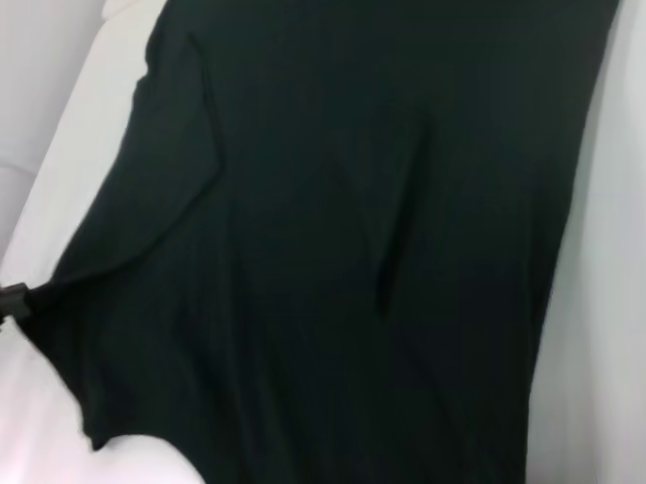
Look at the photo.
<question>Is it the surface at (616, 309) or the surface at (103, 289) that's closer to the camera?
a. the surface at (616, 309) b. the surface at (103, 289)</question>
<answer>a</answer>
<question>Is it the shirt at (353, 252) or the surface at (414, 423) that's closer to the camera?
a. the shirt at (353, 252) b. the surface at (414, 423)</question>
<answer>b</answer>
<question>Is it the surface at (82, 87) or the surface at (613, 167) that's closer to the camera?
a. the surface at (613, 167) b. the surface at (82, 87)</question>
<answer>a</answer>
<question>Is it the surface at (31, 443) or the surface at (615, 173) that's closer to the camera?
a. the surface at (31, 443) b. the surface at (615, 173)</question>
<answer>b</answer>
